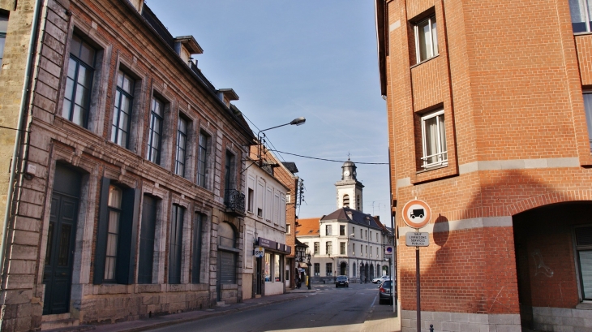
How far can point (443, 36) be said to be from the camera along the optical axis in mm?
11047

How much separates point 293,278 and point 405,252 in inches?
1365

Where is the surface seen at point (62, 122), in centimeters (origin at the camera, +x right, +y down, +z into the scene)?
(-603, -111, 1215)

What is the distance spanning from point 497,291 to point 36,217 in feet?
33.8

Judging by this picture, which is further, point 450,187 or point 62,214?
point 62,214

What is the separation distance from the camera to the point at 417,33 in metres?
12.2

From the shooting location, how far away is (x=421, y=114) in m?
11.6

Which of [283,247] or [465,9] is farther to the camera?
[283,247]

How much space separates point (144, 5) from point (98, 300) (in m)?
11.0

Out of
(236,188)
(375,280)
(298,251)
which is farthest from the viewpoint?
(375,280)

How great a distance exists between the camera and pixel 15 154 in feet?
35.2

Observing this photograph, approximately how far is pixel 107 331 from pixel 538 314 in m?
10.4

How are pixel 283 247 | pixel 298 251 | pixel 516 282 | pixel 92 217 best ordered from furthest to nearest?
pixel 298 251 → pixel 283 247 → pixel 92 217 → pixel 516 282

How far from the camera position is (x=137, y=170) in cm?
1570

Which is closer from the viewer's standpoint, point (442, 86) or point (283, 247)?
point (442, 86)

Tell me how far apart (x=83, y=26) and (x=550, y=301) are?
13764 mm

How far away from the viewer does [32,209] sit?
435 inches

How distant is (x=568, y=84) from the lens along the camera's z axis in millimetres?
9766

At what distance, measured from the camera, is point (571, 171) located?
9.45 m

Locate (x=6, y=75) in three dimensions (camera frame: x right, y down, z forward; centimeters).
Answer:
(-695, -216, 1134)

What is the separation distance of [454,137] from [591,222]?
3.37m

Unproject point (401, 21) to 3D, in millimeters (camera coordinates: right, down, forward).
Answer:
(2728, -3750, 12250)

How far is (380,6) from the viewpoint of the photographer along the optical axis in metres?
14.4
